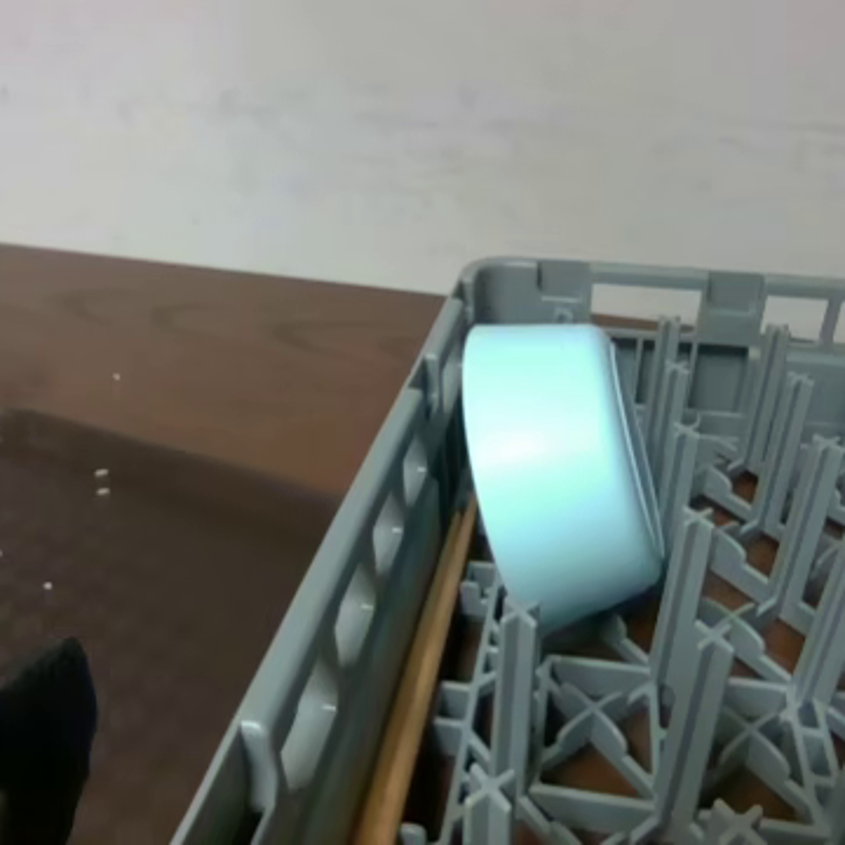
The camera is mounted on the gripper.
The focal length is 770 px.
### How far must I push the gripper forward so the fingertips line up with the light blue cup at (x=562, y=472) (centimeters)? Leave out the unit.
14.3

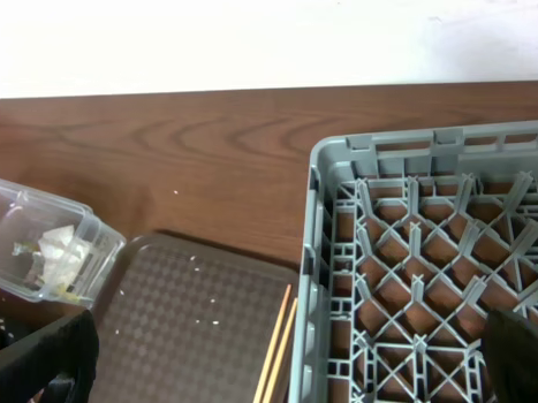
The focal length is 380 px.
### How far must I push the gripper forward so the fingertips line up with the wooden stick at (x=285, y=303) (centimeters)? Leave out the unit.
29.3

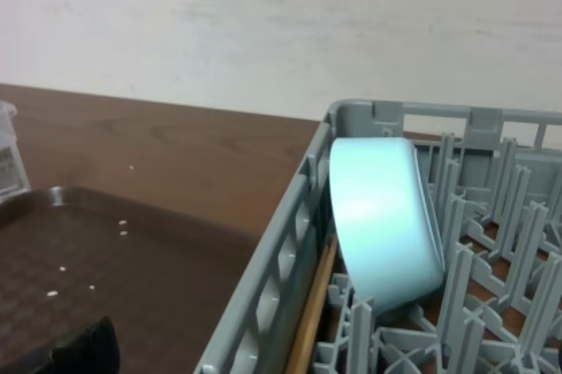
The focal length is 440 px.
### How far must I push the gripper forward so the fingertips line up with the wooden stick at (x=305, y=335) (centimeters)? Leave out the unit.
14.1

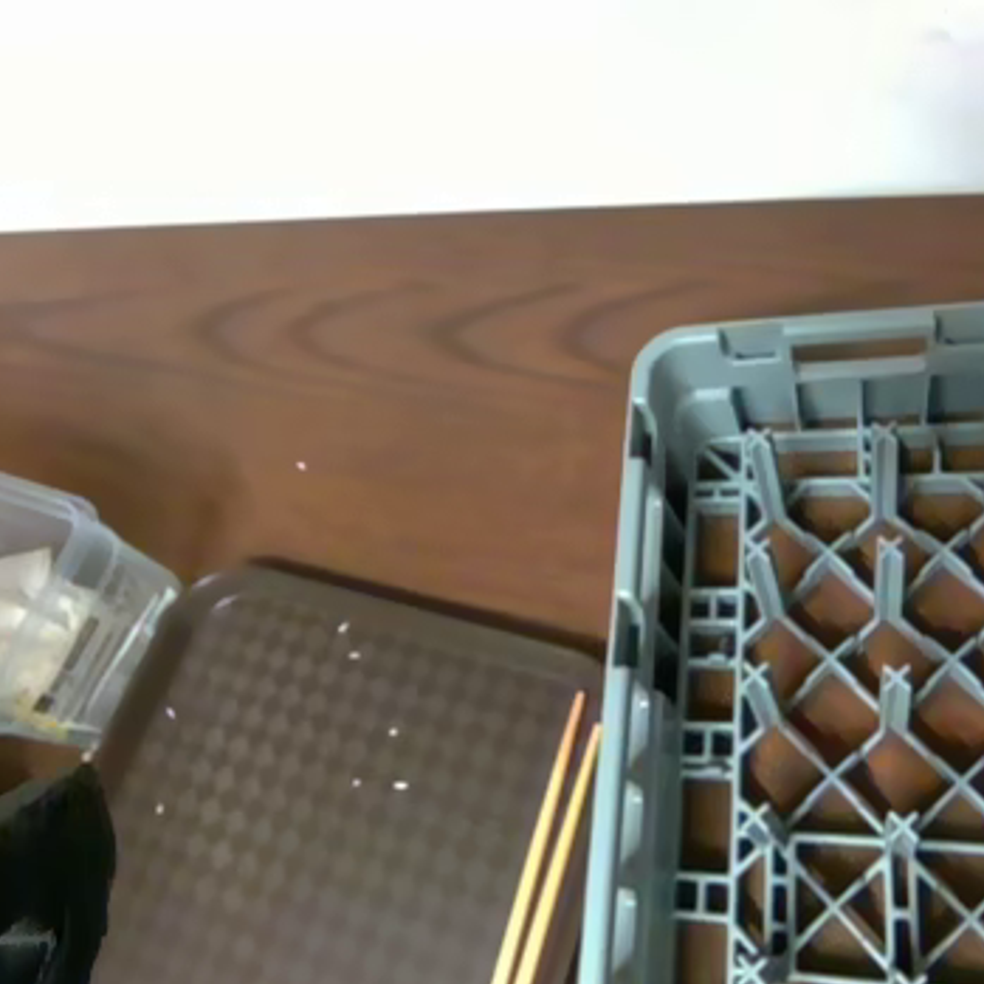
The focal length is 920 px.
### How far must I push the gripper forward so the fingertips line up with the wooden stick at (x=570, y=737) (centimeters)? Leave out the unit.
29.5

